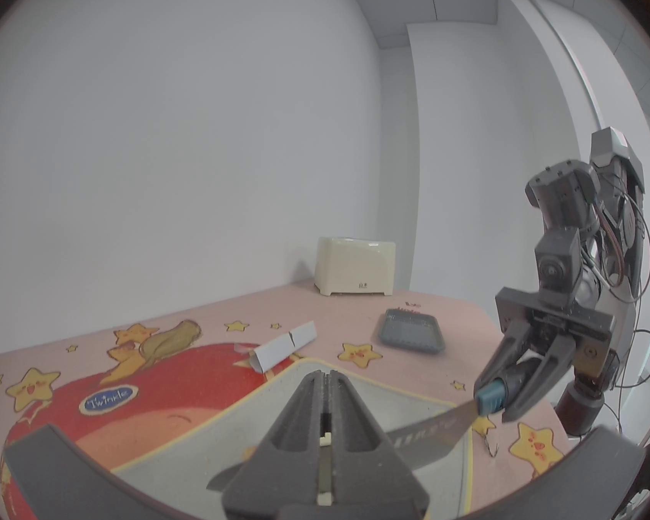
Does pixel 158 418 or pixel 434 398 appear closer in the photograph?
pixel 158 418

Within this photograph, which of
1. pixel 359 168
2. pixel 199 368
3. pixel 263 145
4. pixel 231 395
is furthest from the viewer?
pixel 359 168

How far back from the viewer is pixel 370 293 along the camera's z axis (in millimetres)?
578

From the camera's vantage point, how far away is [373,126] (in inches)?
46.80

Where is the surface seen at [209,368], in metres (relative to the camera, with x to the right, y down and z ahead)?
(-0.134, 0.124, 0.192)

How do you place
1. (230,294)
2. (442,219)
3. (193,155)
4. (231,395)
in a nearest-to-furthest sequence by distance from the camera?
(231,395) < (193,155) < (230,294) < (442,219)

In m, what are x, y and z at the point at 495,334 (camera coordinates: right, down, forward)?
(0.353, 0.148, 0.323)

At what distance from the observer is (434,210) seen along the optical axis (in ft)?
3.940

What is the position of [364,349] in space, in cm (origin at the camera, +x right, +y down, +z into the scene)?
(5.8, 13.0, 27.4)

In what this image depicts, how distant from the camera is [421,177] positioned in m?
1.219

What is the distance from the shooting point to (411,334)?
0.323 meters

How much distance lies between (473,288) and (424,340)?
114.1cm

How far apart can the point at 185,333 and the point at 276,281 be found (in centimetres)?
34.4

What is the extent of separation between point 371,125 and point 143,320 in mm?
1471

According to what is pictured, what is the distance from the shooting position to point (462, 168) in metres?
1.080

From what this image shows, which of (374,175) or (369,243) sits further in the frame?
(374,175)

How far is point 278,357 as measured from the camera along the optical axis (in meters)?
0.222

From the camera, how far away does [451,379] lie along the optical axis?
198 mm

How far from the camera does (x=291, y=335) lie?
0.253m

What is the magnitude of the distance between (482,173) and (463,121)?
1.260 feet

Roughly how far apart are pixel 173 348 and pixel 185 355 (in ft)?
0.094

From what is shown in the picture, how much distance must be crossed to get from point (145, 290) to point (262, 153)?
41.9 cm

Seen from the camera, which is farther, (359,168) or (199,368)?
(359,168)
